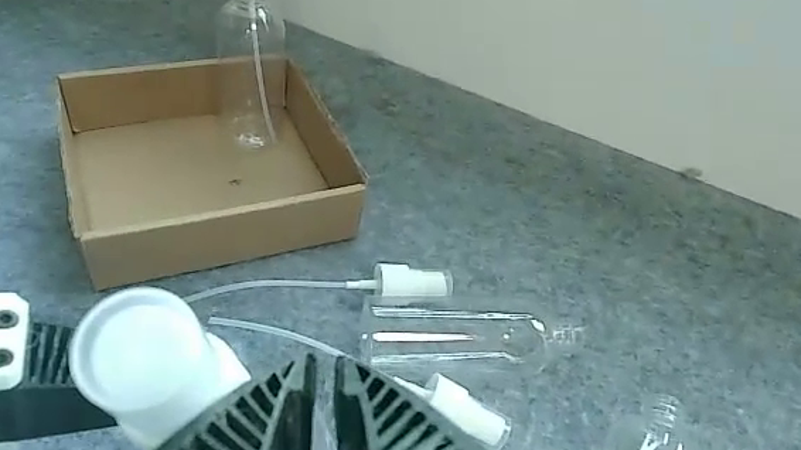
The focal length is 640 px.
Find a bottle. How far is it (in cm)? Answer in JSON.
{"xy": [249, 29], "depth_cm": 38.0}
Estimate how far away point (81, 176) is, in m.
0.40
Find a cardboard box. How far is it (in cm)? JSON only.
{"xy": [170, 198], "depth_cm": 39.5}
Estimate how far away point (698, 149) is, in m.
0.46
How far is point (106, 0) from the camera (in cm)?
56.0
